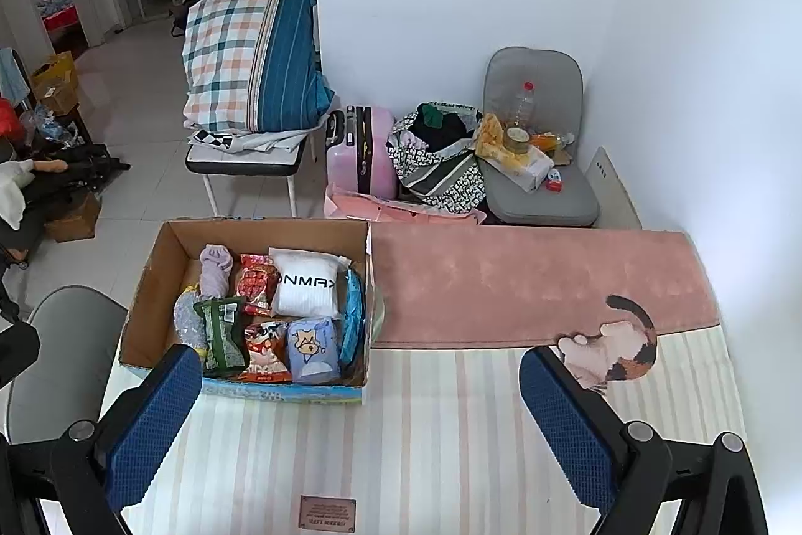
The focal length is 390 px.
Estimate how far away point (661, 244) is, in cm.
68.4
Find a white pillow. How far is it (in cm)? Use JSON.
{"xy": [308, 277], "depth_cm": 56.8}
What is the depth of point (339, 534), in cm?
40.2
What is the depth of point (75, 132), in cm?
175.8
